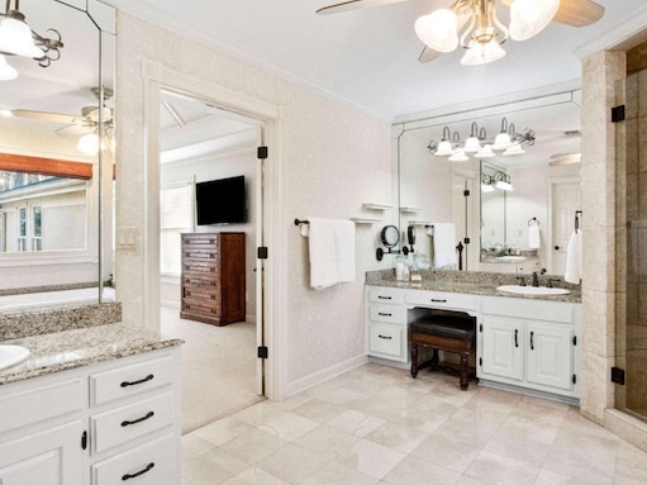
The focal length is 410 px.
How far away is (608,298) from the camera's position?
266cm

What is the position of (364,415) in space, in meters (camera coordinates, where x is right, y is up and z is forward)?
(0.27, -1.17, 2.80)

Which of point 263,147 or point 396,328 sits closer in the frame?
point 263,147

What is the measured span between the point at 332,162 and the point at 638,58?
7.10 feet

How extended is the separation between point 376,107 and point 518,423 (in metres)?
2.85

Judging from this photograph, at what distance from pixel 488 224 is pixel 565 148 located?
2.85ft

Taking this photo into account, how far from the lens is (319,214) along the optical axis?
3.41 m

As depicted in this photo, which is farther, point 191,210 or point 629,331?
point 191,210

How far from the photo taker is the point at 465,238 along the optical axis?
157 inches

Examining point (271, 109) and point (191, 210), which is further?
point (191, 210)

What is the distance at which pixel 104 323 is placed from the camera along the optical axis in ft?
6.71

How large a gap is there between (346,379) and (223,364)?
4.04 feet

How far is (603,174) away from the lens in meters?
2.67

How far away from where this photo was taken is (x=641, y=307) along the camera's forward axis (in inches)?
106

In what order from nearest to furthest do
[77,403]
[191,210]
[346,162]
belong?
[77,403] < [346,162] < [191,210]

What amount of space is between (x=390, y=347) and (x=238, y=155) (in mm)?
3612

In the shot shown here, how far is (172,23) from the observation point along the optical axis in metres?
2.33

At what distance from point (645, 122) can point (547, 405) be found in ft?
6.56

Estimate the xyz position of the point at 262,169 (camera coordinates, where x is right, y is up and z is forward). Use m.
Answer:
(-0.46, 0.55, 3.09)

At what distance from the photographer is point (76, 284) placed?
6.58ft

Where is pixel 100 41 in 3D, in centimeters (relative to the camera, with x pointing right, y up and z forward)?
(-111, 101, 204)

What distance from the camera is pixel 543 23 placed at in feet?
5.13

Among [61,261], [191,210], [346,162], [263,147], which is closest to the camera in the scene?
[61,261]
